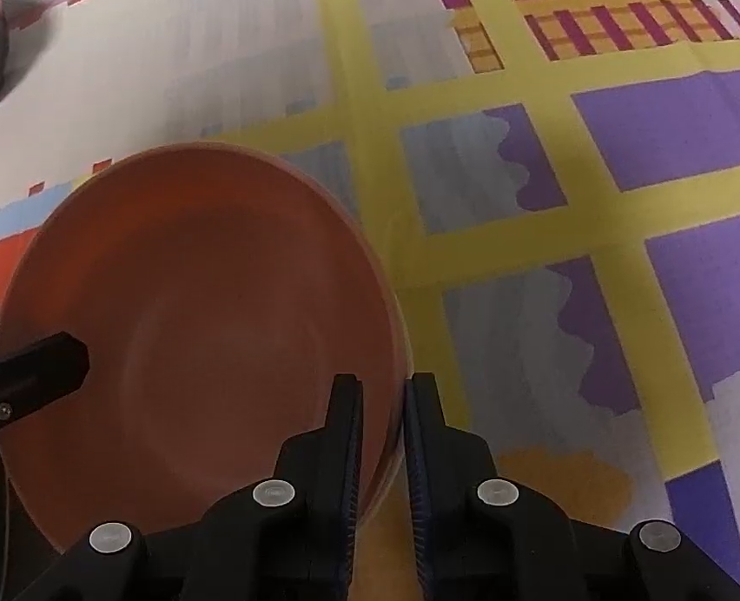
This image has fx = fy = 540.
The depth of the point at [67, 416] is 6in.
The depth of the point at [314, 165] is 9in.
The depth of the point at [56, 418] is 6in.
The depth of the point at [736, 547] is 6in.
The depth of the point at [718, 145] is 8in.
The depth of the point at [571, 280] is 8in.
